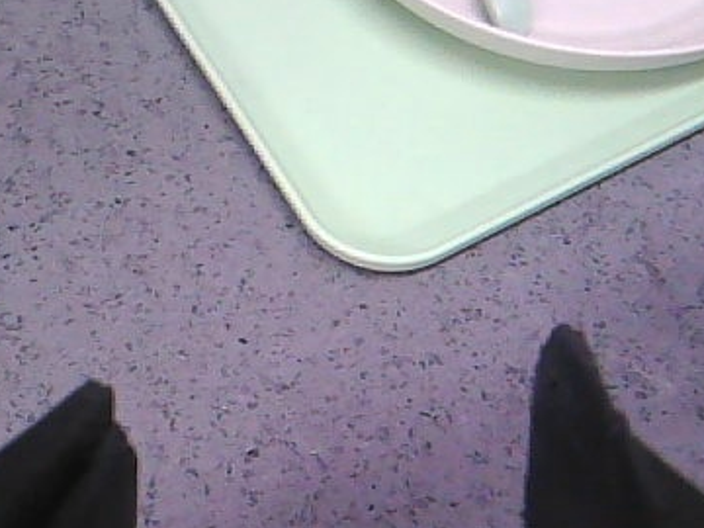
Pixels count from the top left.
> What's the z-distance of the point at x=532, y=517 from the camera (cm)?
11.8 cm
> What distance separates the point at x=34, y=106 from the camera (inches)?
14.0 in
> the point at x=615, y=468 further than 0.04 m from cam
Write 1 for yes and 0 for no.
1
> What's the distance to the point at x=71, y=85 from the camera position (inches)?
14.2 in
